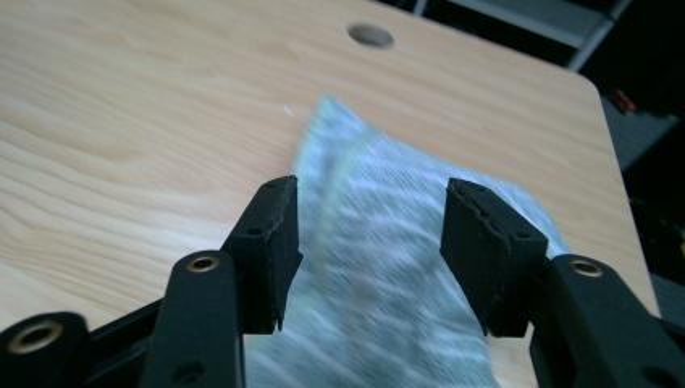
[request] Seen from the camera, which is farther off, the point at [378, 333] or the point at [262, 177]?
[reply] the point at [262, 177]
[request] Quick one: depth of the cloth seen at [380, 186]?
[reply] ~8.4 inches
[request] Compute the norm of the vector from the cloth seen at [380, 186] to the point at [378, 333].
[reply] ~3.4 inches
[request] Measure the point at [430, 233] to the point at [86, 264], straight line.
[reply] ~6.9 inches
[request] Find the distance between the point at [86, 264] and the camera.
[reply] ~6.5 inches
